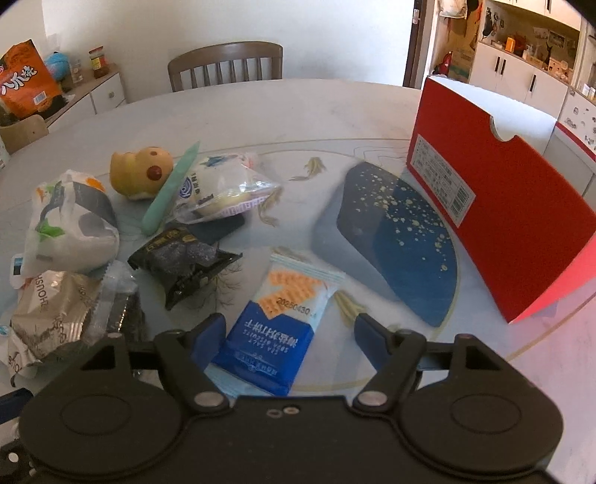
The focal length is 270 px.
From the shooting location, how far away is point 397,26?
33.91 inches

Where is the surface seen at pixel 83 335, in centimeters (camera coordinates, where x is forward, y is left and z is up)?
(10.2, 9.9, -3.9)

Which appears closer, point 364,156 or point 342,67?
point 364,156

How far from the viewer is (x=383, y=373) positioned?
68 millimetres

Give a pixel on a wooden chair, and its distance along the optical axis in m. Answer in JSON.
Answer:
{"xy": [228, 54], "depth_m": 0.856}

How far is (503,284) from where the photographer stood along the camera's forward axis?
0.531 ft

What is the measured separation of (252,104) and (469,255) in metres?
0.382

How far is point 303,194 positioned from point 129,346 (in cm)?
19.9

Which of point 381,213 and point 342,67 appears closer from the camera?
point 381,213

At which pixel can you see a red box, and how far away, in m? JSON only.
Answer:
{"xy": [503, 209], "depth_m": 0.156}

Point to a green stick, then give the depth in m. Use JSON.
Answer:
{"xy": [171, 186], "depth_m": 0.217}

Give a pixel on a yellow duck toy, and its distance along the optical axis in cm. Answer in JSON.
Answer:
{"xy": [142, 175], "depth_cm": 21.0}

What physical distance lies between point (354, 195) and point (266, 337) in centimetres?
16.2

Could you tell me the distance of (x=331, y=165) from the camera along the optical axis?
11.00 inches

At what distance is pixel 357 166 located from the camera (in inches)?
11.07

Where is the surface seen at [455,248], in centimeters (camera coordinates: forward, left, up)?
(20.8, -14.0, 0.5)

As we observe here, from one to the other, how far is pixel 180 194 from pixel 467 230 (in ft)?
0.762

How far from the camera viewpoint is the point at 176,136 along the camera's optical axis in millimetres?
335

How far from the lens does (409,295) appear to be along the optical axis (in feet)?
0.589

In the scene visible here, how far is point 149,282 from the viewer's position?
184mm

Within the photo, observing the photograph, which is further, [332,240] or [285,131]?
[285,131]
